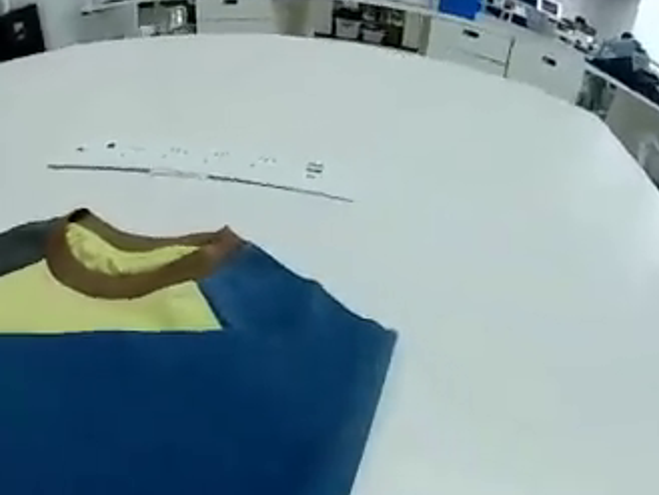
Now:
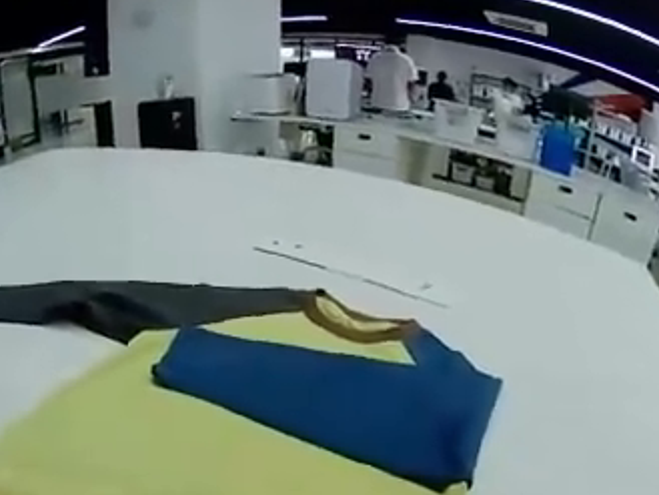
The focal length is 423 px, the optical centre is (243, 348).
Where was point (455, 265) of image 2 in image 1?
[357, 129]
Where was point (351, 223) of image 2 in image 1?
[195, 95]
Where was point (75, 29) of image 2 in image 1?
out of view
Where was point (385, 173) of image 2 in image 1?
[253, 30]
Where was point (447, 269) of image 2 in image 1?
[345, 136]
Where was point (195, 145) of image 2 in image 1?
[45, 52]
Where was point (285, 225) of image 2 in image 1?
[99, 120]
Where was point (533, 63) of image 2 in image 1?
out of view
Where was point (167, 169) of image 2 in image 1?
out of view
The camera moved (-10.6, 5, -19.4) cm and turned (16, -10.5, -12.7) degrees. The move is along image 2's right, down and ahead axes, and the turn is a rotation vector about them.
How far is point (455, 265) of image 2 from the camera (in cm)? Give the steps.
In image 1: (357, 129)
Lens distortion: too large to triangulate
Depth by eye ≈ 57.4 cm
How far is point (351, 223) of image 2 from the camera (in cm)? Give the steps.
In image 1: (195, 95)
Lens distortion: too large to triangulate
Depth by eye ≈ 70.3 cm
